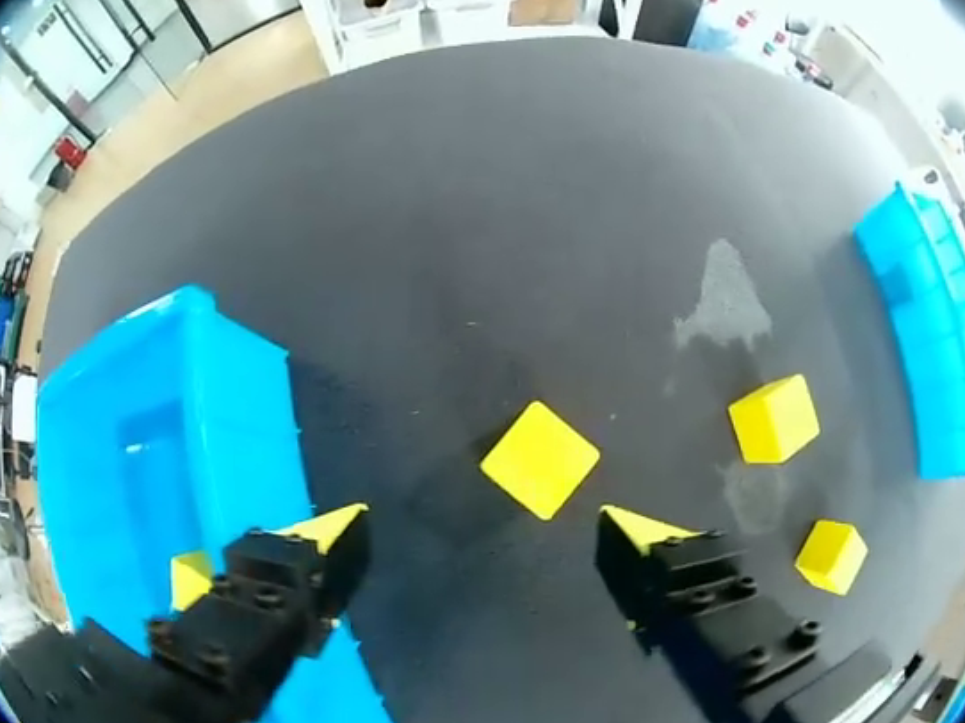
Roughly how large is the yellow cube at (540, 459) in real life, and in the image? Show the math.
Actual size: about 3.0 cm
Opposite edges: (511, 495), (569, 426)
Size in pixels = sqrt((569 - 511)^2 + (495 - 426)^2) = 90 px
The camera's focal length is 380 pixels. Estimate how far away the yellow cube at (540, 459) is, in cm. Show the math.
Distance from the camera = focal length * actual size / size in pixels = 380 * 3.0 / 90 = 12.7 cm
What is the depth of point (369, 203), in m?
0.178
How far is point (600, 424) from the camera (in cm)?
15.3
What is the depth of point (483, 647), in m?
0.134
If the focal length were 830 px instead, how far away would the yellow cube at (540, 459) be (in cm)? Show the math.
Distance from the camera = focal length * actual size / size in pixels = 830 * 3.0 / 90 = 27.7 cm
